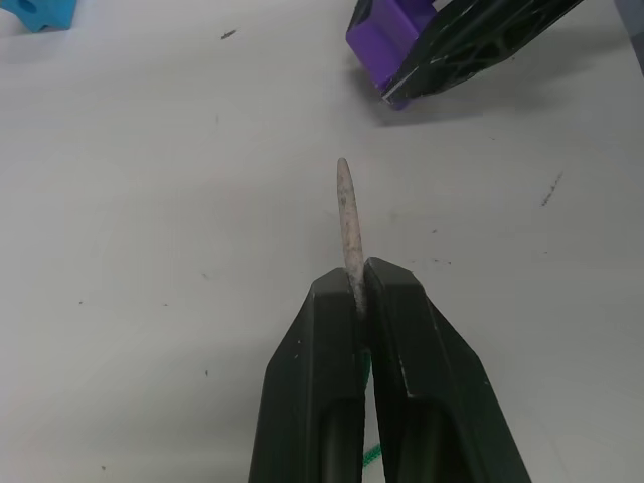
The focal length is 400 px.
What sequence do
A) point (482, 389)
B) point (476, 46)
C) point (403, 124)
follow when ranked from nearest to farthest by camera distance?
point (482, 389) → point (476, 46) → point (403, 124)

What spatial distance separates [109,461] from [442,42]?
17.0 centimetres

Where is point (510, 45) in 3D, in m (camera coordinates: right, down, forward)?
(0.061, -0.063, 0.127)

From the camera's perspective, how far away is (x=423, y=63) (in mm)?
126

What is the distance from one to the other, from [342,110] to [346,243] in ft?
0.25

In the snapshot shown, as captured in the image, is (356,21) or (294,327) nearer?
(294,327)

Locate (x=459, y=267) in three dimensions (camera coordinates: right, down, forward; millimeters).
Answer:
(46, 9, 132)

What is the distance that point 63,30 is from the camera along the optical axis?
0.20 m

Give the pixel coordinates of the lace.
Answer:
(346, 216)

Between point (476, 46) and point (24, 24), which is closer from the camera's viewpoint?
point (476, 46)

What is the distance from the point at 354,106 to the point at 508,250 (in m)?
0.08

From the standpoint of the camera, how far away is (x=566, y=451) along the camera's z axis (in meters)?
0.11

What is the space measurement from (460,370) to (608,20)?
0.553ft

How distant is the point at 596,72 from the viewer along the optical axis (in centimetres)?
14.9

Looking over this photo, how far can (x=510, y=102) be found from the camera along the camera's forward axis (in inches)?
5.88

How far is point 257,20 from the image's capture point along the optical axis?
180 millimetres

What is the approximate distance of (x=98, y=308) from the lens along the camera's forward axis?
14.5cm

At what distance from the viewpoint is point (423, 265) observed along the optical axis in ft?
0.44
